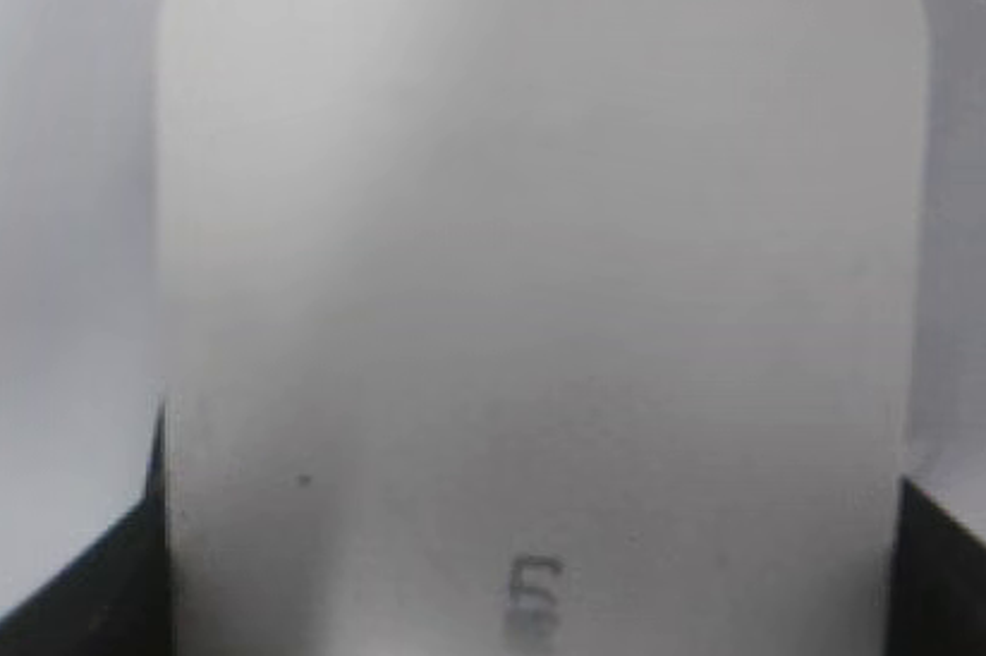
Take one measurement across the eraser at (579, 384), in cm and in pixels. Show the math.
Actual size ≈ 6.2 cm
Edges: (166, 384), (908, 384)
Apparent size = 908 - 166 = 742 px
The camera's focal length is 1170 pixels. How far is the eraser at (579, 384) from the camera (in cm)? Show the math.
Depth = focal length × actual size / apparent size = 1170 × 6.2 / 742 = 9.8 cm
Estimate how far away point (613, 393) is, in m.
0.098
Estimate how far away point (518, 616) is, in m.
0.101
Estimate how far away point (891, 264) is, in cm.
9.7
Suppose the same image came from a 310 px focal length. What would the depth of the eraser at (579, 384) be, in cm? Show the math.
Depth = focal length × actual size / apparent size = 310 × 6.2 / 742 = 2.6 cm
